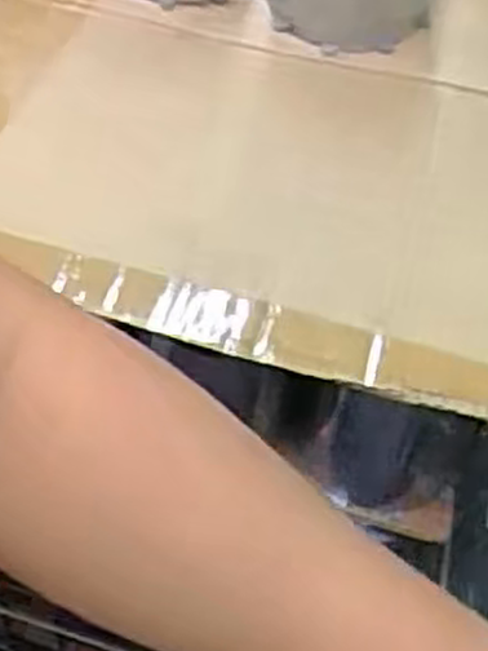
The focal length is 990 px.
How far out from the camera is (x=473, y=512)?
20.14 inches

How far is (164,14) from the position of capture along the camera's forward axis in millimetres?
581

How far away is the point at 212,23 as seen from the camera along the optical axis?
587 millimetres

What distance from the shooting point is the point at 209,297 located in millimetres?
456

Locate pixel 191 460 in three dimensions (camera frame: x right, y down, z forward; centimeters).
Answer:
(-1.5, 3.8, 27.3)

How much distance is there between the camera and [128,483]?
0.877 ft

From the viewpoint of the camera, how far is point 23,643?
86.1 cm

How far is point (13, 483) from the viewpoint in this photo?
260 mm

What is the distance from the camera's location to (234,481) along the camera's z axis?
28.1 centimetres

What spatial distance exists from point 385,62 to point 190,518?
37.7 centimetres

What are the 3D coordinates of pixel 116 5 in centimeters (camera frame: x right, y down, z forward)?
(-7.5, -18.5, 58.6)

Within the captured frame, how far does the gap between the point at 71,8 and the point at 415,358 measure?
30.1cm

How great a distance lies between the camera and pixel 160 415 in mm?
273

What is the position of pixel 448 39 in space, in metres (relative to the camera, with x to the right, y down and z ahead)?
(0.114, -0.160, 0.582)

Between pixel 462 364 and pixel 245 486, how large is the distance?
184 millimetres
